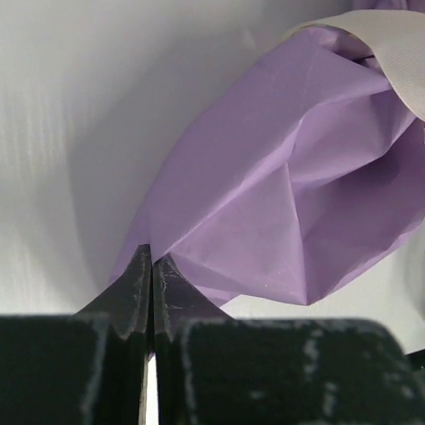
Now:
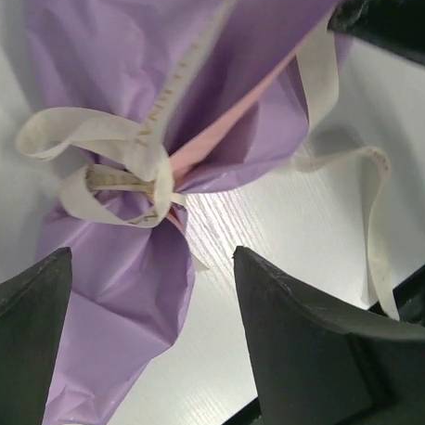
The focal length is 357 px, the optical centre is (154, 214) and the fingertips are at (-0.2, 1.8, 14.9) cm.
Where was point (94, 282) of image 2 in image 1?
[300, 161]
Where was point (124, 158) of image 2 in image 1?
out of view
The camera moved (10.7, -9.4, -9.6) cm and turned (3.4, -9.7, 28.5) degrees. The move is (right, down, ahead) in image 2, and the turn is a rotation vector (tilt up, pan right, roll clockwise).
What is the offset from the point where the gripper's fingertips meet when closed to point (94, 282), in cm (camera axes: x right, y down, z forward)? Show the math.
Same point in image 1: (300, 161)
Lens distortion: small
Without the rotation = (300, 161) rotated by (-3.4, 9.7, -28.5) degrees = (329, 96)
Shift in x = 329 − 94 = 235 px
Pixels from centre = 329 − 154 = 175 px
Depth = (focal length × move right − pixels from centre × move ahead) / shift = (357 × 10.7 − 175 × (-9.6)) / 235 = (3819.9 − (-1680)) / 235 = 5499.9 / 235 = 23.4 cm
Right of the camera = (x − centre x) × depth / focal length = (94 − 154) × 23.4 / 357 = -3.9 cm
Down from the camera = (y − centre y) × depth / focal length = (282 − 214) × 23.4 / 357 = 4.5 cm
From the fingertips = (right, down, depth) − fingertips = (-3.9, 4.5, 23.4) − (-0.2, 1.8, 14.9) = (-3.7, 2.7, 8.5) cm
Between the fingers? no
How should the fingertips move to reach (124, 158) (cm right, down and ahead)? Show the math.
Same point in image 1: out of view, so can't triangulate
Depth ≈ 21.7 cm
Right of the camera = (x − centre x) × depth / focal length = (124 − 154) × 21.7 / 357 = -1.8 cm
Down from the camera = (y − centre y) × depth / focal length = (158 − 214) × 21.7 / 357 = -3.4 cm
From the fingertips = (right, down, depth) − fingertips = (-1.8, -3.4, 21.7) − (-0.2, 1.8, 14.9) = (-1.6, -5.2, 6.8) cm
Between the fingers? no
